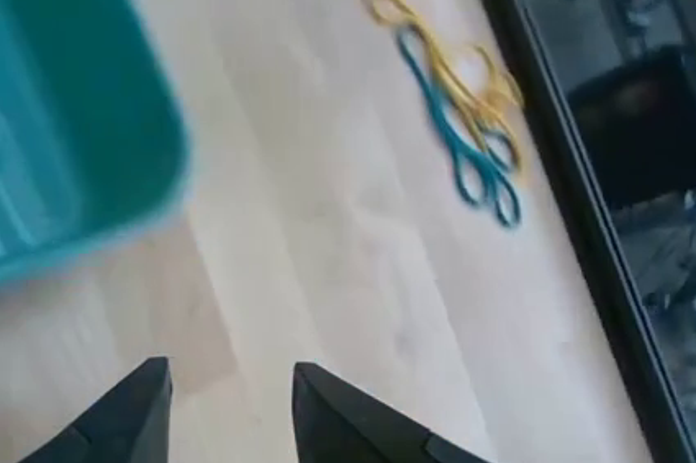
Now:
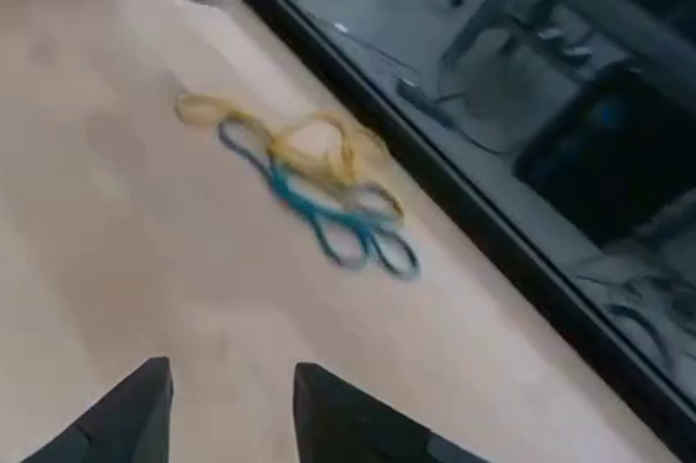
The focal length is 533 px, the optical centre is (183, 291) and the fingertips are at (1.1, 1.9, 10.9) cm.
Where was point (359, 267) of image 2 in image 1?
[478, 208]
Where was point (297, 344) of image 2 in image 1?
[424, 267]
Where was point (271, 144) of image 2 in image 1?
[436, 65]
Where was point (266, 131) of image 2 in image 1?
[435, 50]
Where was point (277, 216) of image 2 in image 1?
[429, 143]
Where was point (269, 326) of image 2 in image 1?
[407, 242]
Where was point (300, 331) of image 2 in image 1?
[428, 256]
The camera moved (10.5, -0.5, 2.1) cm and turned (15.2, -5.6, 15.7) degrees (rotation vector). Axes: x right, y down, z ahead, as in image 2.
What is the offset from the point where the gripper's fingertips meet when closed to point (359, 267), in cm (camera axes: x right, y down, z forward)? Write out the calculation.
Match in image 1: (478, 208)
Lens distortion: small
With the camera's turn undone = (478, 208) rotated by (-15.2, 5.6, -15.7) degrees = (525, 261)
Disparity in x = 525 − 359 = 166 px
Pixels from centre = 525 − 183 = 342 px
Depth = (focal length × move right − pixels from centre × move ahead) ÷ disparity = (533 × 10.5 − 342 × 2.1) ÷ 166 = (5596.5 − 718.2) ÷ 166 = 4878.3 ÷ 166 = 29.4 cm
Right of the camera = (x − centre x) × depth ÷ focal length = (359 − 183) × 29.4 ÷ 533 = 9.7 cm
Down from the camera = (y − centre y) × depth ÷ focal length = (267 − 291) × 29.4 ÷ 533 = -1.3 cm
Offset = (right, down, depth) − fingertips = (9.7, -1.3, 29.4) − (1.1, 1.9, 10.9) = (8.6, -3.2, 18.5) cm
Between the fingers? no
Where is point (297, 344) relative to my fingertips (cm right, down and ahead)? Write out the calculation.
Match in image 1: (424, 267)
Lens distortion: small
With the camera's turn undone = (424, 267) rotated by (-15.2, 5.6, -15.7) degrees = (495, 334)
Disparity in x = 495 − 297 = 198 px
Pixels from centre = 495 − 183 = 312 px
Depth = (focal length × move right − pixels from centre × move ahead) ÷ disparity = (533 × 10.5 − 312 × 2.1) ÷ 198 = (5596.5 − 655.2) ÷ 198 = 4941.3 ÷ 198 = 25.0 cm
Right of the camera = (x − centre x) × depth ÷ focal length = (297 − 183) × 25.0 ÷ 533 = 5.3 cm
Down from the camera = (y − centre y) × depth ÷ focal length = (344 − 291) × 25.0 ÷ 533 = 2.5 cm
Offset = (right, down, depth) − fingertips = (5.3, 2.5, 25.0) − (1.1, 1.9, 10.9) = (4.2, 0.6, 14.1) cm
Between the fingers? no
